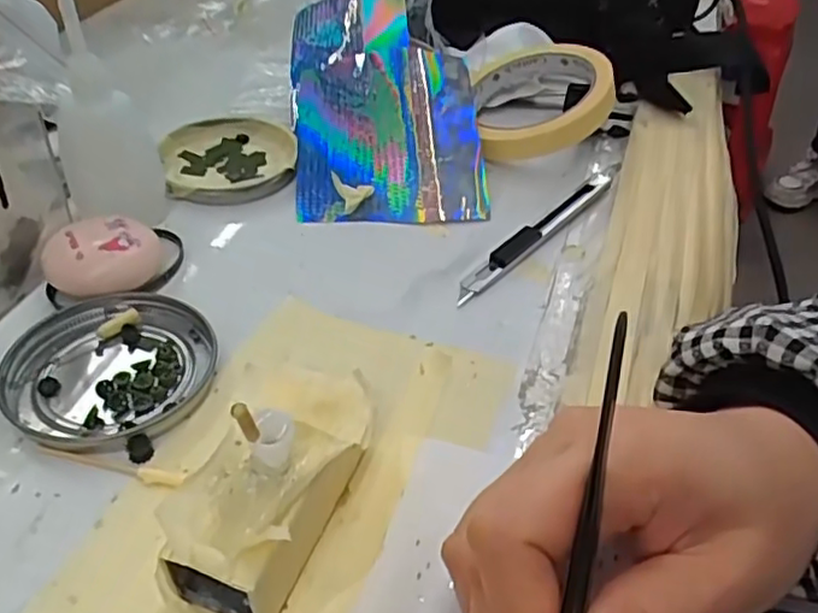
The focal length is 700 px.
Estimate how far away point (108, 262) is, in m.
0.30
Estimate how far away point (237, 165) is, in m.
0.40
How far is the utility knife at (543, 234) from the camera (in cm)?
36.9
